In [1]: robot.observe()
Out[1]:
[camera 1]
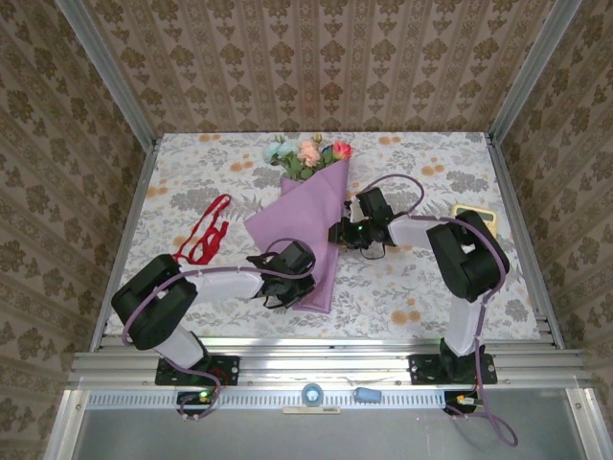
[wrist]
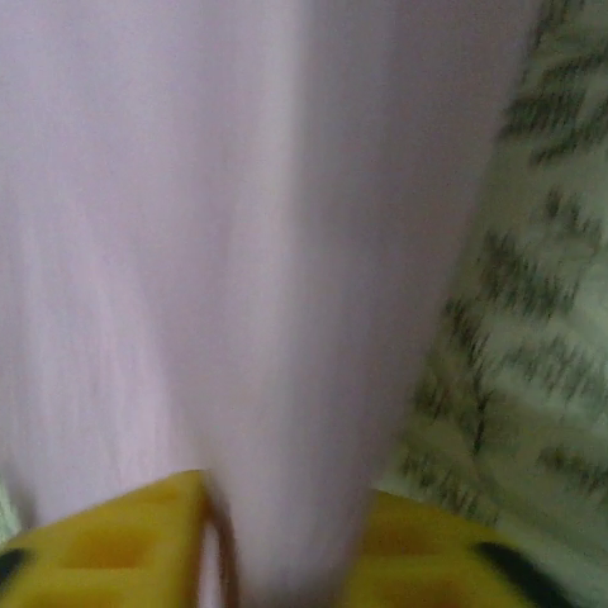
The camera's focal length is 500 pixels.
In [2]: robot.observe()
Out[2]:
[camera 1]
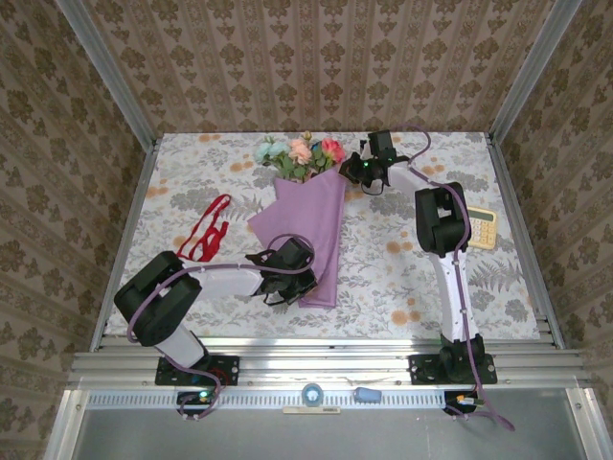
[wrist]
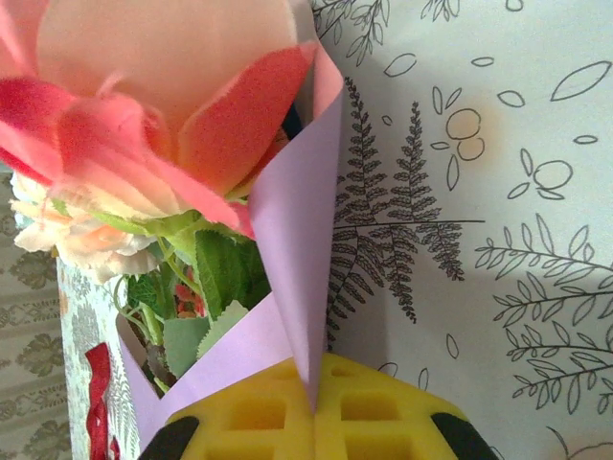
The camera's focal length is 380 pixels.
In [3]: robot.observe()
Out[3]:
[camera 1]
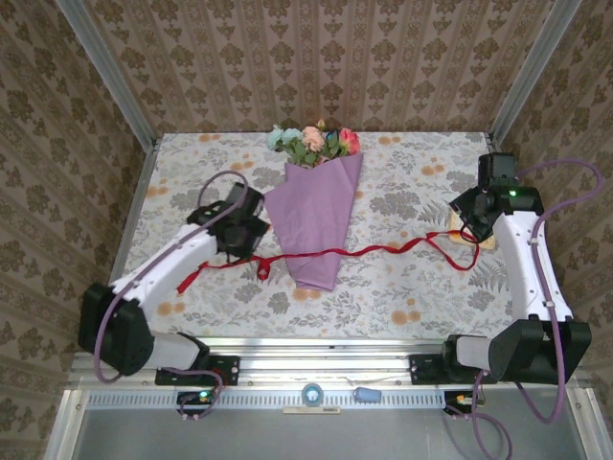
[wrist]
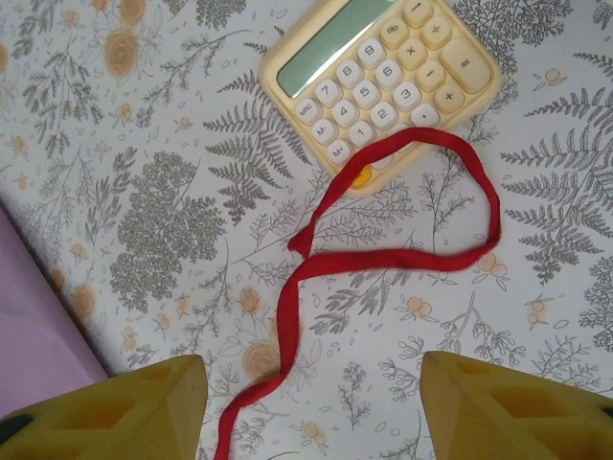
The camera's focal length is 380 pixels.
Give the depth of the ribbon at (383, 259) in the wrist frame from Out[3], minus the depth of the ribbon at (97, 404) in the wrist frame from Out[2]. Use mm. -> -97 mm
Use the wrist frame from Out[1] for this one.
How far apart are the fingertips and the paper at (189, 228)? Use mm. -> roughly 60 mm
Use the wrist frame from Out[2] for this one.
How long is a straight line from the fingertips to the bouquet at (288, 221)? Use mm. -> roughly 42 mm
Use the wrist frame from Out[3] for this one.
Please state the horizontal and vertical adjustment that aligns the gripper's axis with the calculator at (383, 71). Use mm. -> 49 mm to the right / 63 mm up
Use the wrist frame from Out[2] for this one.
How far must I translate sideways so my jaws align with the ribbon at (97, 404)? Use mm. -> 214 mm to the left
